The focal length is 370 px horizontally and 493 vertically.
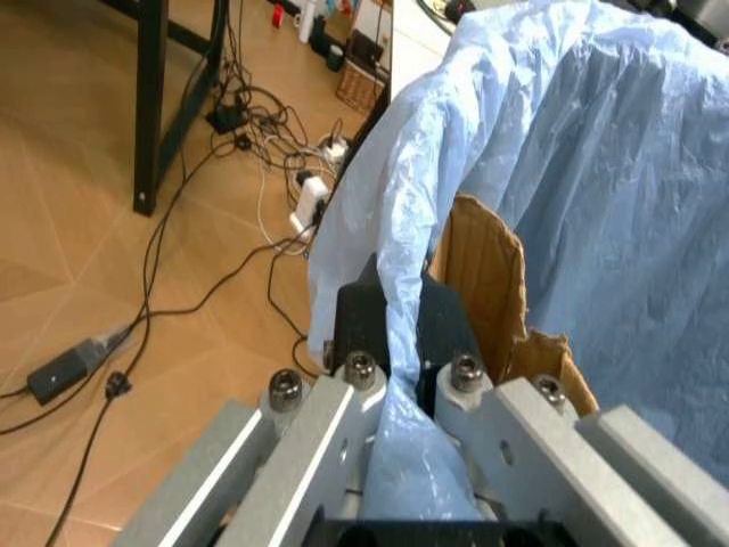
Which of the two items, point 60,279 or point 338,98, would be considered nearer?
point 60,279

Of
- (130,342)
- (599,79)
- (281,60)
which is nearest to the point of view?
(599,79)

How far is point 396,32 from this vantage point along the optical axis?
614 mm

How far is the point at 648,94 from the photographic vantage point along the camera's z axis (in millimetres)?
166

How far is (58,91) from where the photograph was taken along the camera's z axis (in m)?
1.282

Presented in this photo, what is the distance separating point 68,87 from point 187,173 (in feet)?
1.551

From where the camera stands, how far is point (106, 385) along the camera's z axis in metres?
0.884

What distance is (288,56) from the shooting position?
2165 mm

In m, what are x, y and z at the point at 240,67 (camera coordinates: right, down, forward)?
(-0.620, -0.785, 1.844)

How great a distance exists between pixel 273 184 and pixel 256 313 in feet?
1.693

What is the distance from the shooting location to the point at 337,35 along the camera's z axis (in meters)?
2.254

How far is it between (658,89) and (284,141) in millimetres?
1668

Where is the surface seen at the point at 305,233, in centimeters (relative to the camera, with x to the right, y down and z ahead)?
(-22.3, -12.5, 141.5)

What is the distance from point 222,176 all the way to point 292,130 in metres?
0.482

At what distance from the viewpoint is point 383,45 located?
224.7cm

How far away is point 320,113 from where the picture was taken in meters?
1.984

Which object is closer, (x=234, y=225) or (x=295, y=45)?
(x=234, y=225)

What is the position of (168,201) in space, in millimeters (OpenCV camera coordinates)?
(-666, -192, 1245)

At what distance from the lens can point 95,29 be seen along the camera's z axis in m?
1.536

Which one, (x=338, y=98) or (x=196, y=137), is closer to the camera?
(x=196, y=137)

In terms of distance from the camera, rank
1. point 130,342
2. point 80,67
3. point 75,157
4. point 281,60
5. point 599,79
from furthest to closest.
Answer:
1. point 281,60
2. point 80,67
3. point 75,157
4. point 130,342
5. point 599,79

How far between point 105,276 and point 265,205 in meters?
0.577

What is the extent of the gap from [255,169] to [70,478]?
1.009 metres
